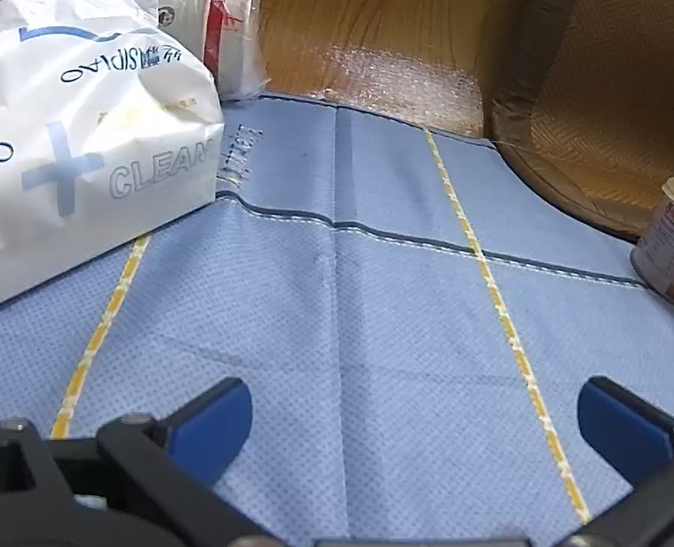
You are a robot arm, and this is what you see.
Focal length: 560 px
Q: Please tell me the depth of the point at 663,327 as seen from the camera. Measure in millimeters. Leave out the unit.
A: 263
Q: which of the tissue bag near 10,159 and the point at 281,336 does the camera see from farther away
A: point at 281,336
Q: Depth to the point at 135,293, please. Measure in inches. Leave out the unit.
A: 7.7
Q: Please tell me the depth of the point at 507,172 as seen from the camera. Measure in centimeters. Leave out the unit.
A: 39.3
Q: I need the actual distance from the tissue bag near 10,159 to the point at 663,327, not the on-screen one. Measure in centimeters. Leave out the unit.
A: 30.5
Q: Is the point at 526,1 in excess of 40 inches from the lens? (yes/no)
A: no
